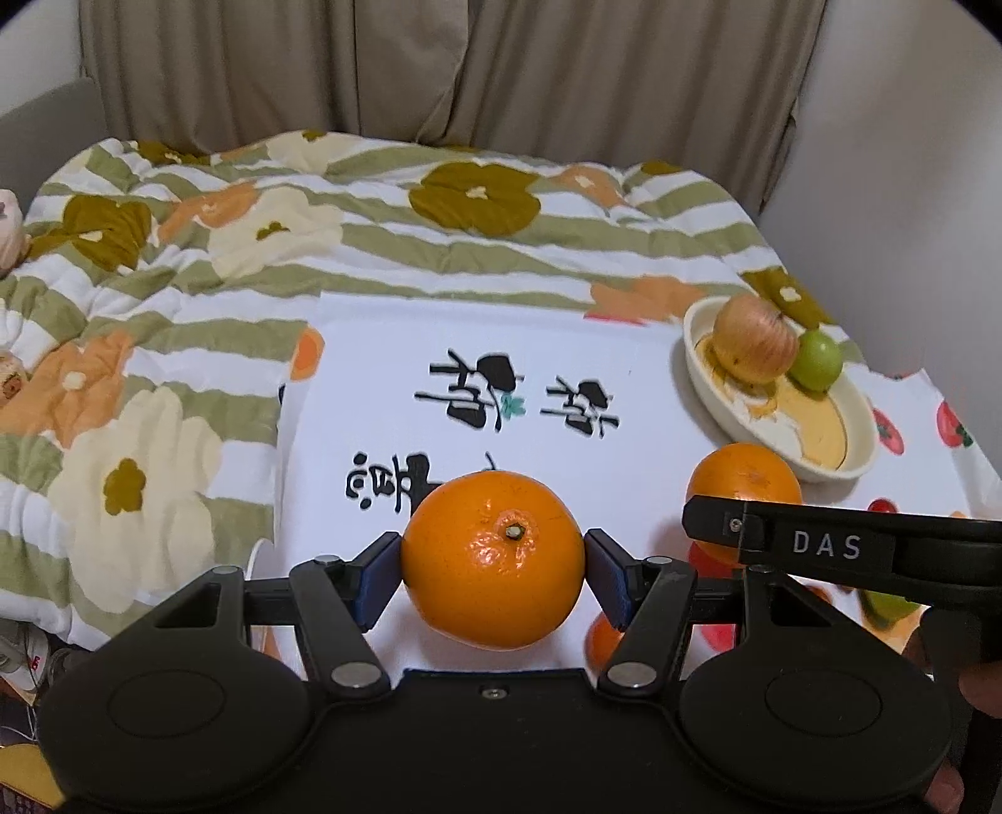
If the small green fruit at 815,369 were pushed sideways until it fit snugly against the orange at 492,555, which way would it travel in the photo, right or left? left
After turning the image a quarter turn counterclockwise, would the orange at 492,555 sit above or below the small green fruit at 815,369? below
